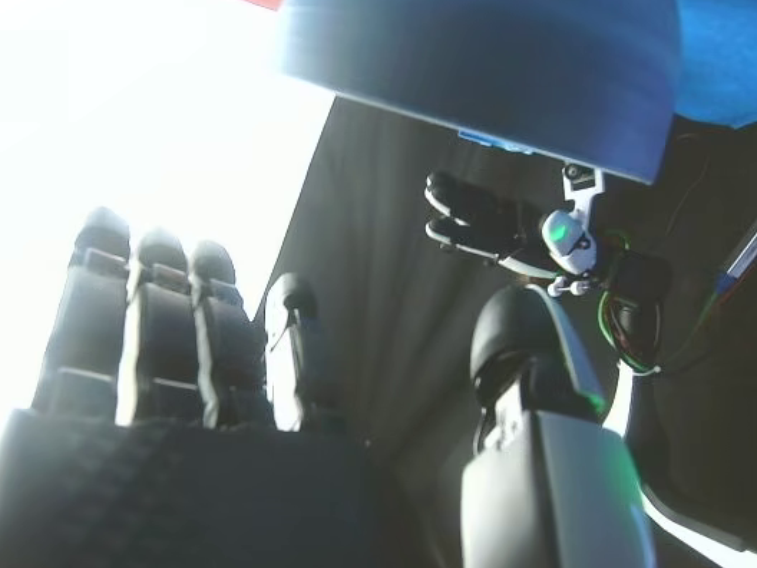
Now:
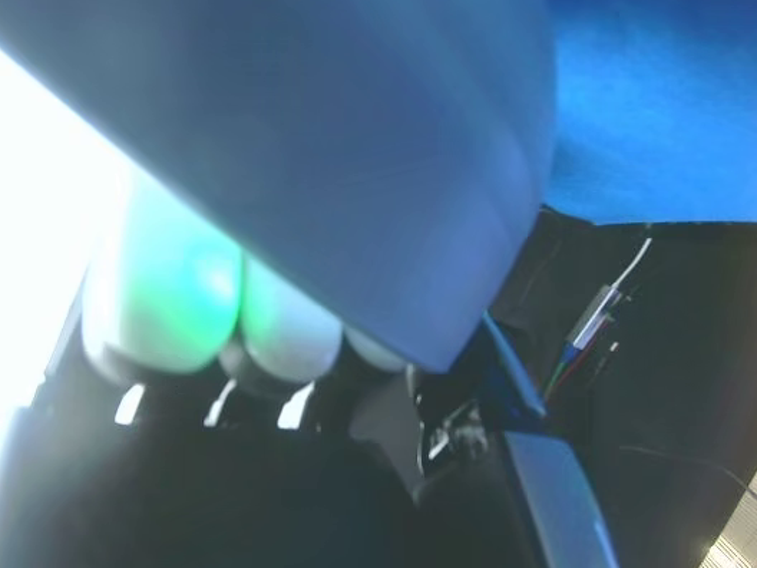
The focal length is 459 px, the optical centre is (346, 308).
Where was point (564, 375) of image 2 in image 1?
[714, 304]
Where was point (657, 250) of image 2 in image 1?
out of view
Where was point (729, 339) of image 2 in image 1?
out of view
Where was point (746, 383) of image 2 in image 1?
out of view
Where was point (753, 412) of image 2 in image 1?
out of view
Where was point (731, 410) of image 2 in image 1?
out of view
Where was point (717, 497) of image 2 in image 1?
out of view
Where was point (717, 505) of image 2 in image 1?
out of view
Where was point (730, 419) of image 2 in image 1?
out of view
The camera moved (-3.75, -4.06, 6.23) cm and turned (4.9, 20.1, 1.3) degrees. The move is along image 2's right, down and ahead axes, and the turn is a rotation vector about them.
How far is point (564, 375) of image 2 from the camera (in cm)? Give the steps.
Match in image 1: (714, 304)
Lens distortion: too large to triangulate
Depth ≈ 50.5 cm
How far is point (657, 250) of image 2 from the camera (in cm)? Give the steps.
Match in image 1: out of view, so can't triangulate
Depth ≈ 46.6 cm
